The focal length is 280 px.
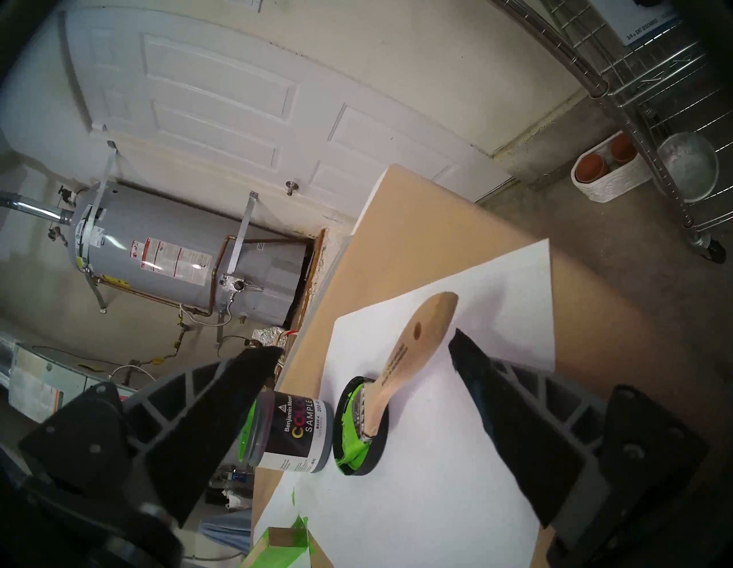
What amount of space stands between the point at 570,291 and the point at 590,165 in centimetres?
99.9

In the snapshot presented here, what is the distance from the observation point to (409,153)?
3.750 ft

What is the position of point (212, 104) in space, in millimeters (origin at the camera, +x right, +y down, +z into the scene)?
(-629, -723, 1053)

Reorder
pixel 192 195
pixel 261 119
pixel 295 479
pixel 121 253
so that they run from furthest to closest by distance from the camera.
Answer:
1. pixel 192 195
2. pixel 121 253
3. pixel 261 119
4. pixel 295 479

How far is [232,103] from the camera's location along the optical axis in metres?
1.039

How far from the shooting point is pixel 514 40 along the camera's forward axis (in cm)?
61.5

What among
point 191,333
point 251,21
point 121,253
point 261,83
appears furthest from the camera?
point 191,333

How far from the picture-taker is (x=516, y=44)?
62.6 cm

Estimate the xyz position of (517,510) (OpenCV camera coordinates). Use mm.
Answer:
(58, 88, 86)

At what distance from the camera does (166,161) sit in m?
1.413

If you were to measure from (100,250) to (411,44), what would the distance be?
1.867 m

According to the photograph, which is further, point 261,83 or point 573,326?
point 261,83

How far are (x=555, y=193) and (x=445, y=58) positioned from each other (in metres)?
0.630

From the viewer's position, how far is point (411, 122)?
3.255ft

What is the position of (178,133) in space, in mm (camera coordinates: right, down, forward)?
(-911, -707, 1231)

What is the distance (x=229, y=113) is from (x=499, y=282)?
4.424ft

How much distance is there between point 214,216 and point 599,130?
1997 millimetres

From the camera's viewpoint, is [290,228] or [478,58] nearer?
[478,58]

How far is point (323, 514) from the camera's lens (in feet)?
0.702

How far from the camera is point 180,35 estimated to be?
2.450 ft

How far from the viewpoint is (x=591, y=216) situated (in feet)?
2.655

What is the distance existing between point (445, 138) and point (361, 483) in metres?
1.133

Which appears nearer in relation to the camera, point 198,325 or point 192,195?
point 192,195
